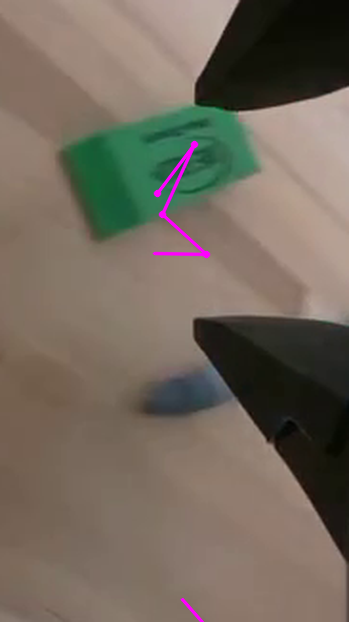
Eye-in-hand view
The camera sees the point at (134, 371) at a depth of 121 millimeters.
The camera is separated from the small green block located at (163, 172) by 129 millimeters.
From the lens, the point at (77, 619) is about 105 millimeters away.
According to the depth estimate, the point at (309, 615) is 142 millimeters from the camera.
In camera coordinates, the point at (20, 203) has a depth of 109 millimeters.
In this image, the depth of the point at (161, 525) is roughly 119 millimeters.
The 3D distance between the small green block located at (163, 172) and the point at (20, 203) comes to 34 millimeters.
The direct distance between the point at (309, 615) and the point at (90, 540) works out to 61 millimeters.
